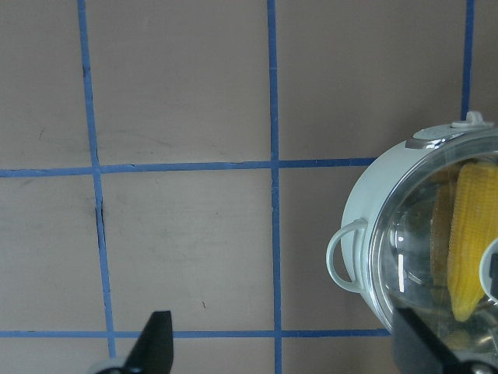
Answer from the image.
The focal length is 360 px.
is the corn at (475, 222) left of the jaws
no
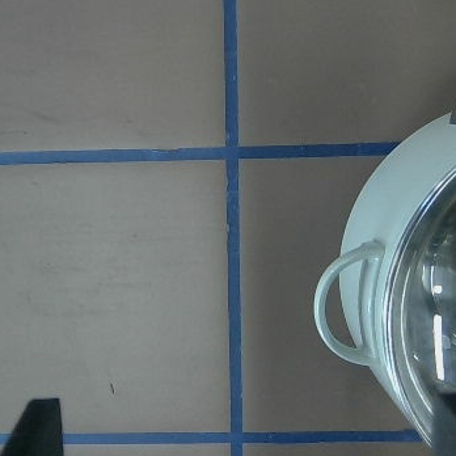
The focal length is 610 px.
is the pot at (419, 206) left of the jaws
no
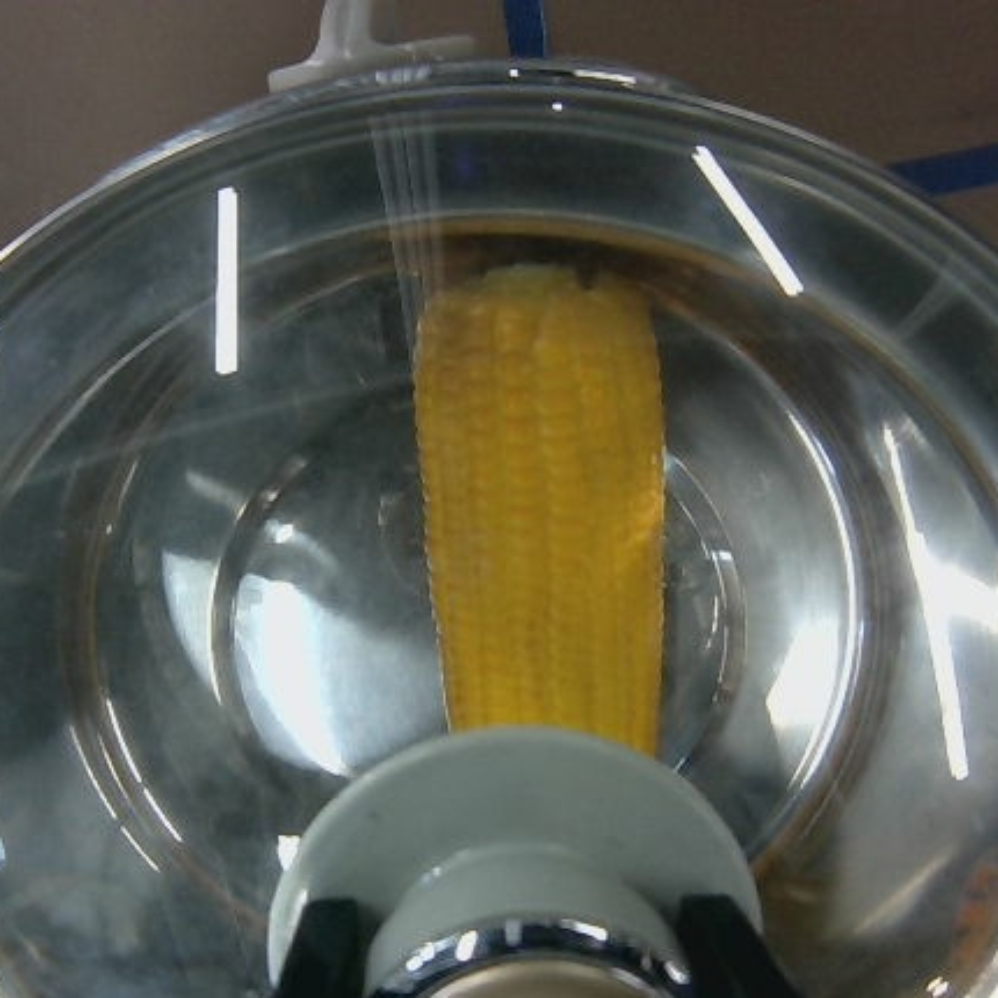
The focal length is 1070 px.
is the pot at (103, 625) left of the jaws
yes
